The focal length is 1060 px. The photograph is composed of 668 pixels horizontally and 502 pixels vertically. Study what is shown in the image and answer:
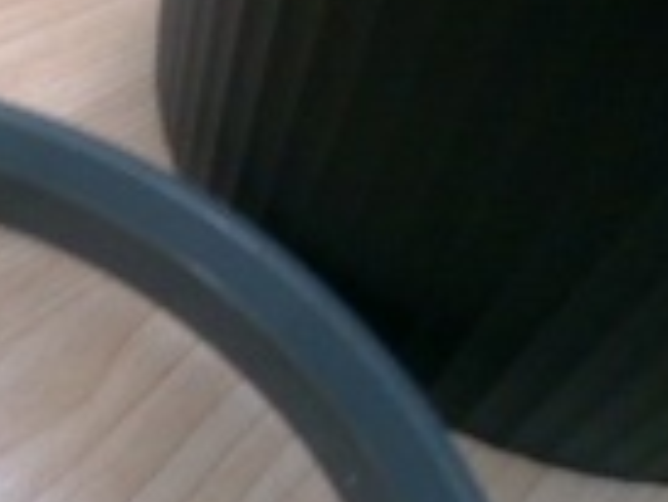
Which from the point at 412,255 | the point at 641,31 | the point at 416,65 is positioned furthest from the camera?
the point at 412,255

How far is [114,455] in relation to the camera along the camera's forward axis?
0.616 feet

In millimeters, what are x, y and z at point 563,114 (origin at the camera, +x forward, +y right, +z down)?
(153, 30, -18)

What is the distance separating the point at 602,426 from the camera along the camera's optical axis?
19.8cm

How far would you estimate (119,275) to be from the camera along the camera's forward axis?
21.1 cm

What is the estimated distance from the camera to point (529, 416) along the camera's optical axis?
20.0cm

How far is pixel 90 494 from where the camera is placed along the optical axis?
182 millimetres

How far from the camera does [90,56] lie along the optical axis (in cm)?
25.0

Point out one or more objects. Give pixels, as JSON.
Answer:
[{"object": "grey plastic ring", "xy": [134, 216]}]

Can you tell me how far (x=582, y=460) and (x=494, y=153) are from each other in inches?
2.91

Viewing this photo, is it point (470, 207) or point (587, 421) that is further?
point (587, 421)

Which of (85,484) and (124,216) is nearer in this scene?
(85,484)

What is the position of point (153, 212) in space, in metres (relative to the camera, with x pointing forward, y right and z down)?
(0.203, -0.035, -0.008)

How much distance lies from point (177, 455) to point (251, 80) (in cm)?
6.9

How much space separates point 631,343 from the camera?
17.8cm

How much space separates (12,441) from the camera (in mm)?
184

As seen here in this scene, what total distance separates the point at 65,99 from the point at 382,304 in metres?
0.09
